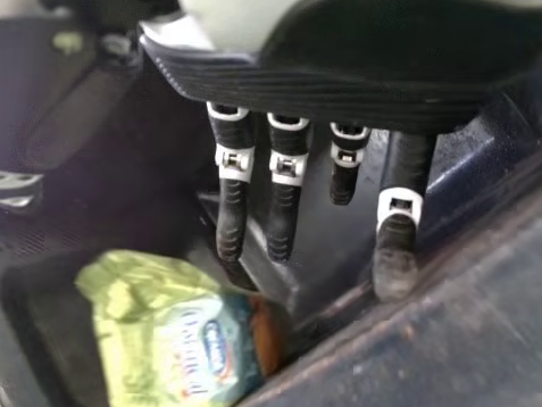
what's the real distance the yellow-green packet at (157, 356) to pixel (506, 374)
Report lengths in centimetres. Digits only. -> 9.1
Let me know the depth of the yellow-green packet at (157, 356). Report lengths in centimetres. Digits only. -> 11.6
Pixel (345, 384) or pixel (213, 331): which one is farther away from the camera? -> pixel (213, 331)
Judging from the image, how far is pixel (339, 216) from pixel (456, 162) in centimetres? Digits only. -> 11.4
Depth estimate for pixel (523, 126), please. Report lengths in centimetres. Digits only. -> 30.1
